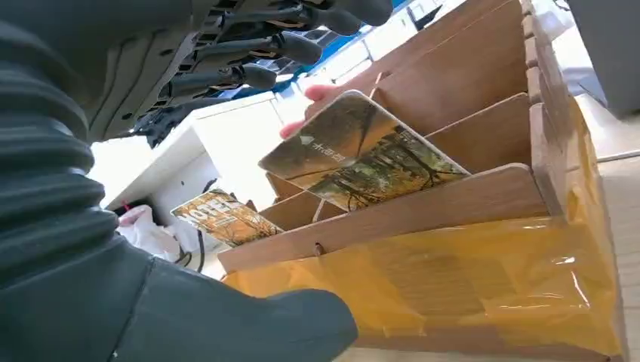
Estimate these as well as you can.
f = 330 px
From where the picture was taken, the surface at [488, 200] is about 10.5cm away.
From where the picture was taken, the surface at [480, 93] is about 20.9cm away.
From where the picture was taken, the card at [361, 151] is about 10.6cm away.
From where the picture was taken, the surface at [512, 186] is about 9.9cm away.
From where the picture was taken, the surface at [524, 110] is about 12.4cm away.
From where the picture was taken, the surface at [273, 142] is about 62.6cm away.
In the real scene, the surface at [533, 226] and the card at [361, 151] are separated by 5.9cm, point to point.
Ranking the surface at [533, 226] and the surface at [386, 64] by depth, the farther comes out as the surface at [386, 64].
